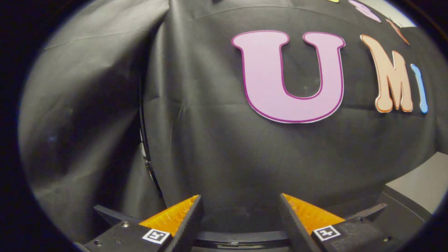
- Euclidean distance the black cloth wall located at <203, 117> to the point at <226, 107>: 5.7 cm
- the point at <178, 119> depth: 33.8 cm
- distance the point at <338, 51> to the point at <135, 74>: 51.3 cm
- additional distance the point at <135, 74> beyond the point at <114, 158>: 4.7 cm
